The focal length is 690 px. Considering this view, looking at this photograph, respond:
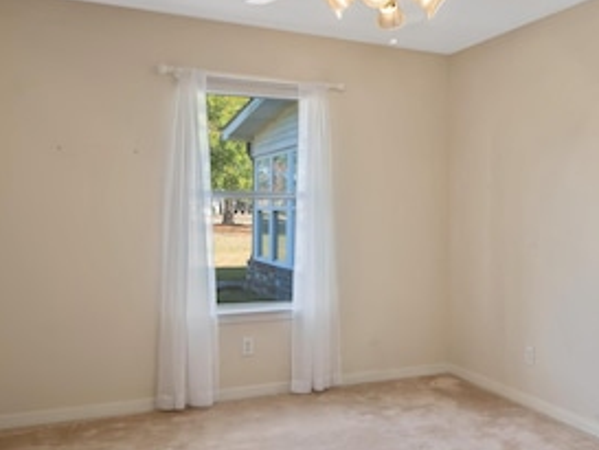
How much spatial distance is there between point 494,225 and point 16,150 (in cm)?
298

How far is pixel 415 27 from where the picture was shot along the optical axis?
437 cm

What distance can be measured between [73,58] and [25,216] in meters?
0.96

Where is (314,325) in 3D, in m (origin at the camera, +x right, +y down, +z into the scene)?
(0.13, 0.68, 4.68)

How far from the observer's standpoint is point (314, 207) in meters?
4.68

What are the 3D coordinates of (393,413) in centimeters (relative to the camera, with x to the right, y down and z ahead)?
(59, 116, 418)

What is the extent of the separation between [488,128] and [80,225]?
8.84 feet

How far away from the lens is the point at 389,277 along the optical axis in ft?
16.4

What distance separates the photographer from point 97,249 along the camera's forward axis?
4317mm

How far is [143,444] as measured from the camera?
3.80 metres

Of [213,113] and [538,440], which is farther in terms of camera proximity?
[213,113]

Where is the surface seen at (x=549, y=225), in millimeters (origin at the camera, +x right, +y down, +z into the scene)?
(1538, 1, 4031)

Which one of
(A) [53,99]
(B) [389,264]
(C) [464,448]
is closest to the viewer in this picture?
(C) [464,448]

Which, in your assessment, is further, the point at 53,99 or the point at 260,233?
the point at 260,233

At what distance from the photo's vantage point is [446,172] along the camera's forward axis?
16.8 feet

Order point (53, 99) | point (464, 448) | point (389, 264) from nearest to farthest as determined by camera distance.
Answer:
point (464, 448) < point (53, 99) < point (389, 264)

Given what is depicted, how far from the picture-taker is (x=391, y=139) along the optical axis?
4.97 meters

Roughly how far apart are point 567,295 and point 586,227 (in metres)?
0.44

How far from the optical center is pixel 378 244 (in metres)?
4.95

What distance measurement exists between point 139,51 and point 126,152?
621mm

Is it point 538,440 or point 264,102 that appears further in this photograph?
point 264,102

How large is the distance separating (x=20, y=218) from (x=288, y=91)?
5.91ft

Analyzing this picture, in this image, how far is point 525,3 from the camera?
12.3 feet
